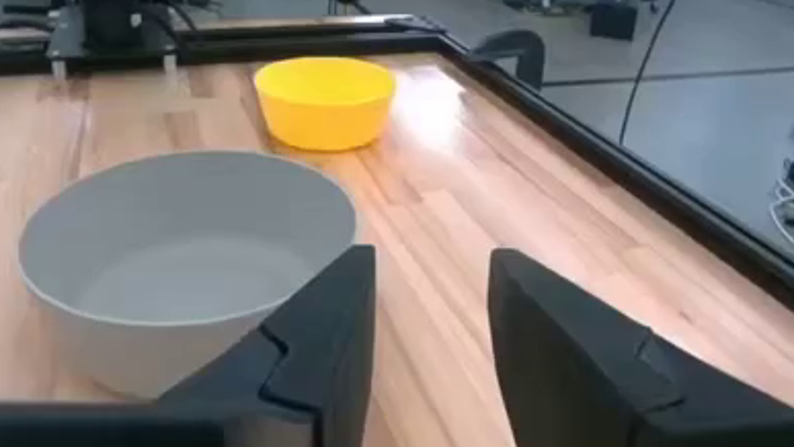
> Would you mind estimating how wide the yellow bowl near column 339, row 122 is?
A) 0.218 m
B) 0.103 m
B
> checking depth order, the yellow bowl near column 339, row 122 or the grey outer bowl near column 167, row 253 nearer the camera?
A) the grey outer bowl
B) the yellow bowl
A
